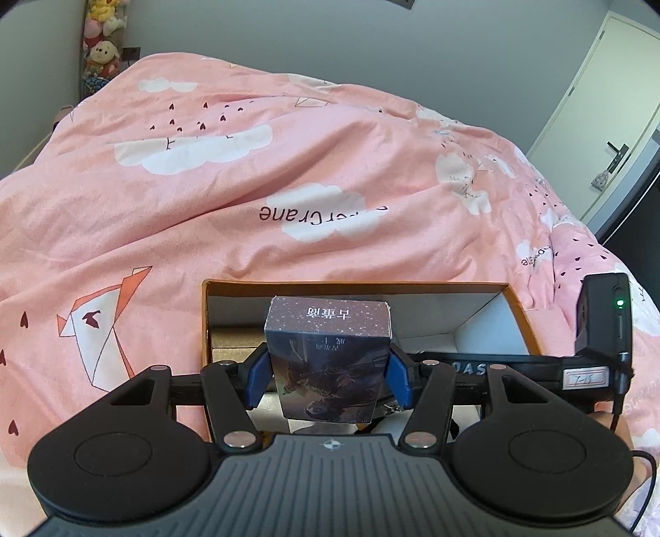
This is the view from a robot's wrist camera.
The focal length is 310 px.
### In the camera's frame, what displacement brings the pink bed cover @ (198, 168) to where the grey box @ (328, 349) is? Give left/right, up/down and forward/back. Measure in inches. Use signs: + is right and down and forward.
[+6.2, +6.2, -8.2]

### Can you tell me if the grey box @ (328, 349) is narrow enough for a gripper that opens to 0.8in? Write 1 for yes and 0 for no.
0

